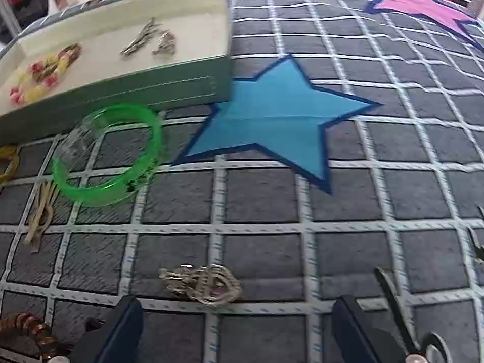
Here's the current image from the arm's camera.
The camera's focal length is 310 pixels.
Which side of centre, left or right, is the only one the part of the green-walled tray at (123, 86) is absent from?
right
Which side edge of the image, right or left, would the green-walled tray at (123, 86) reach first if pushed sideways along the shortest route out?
left
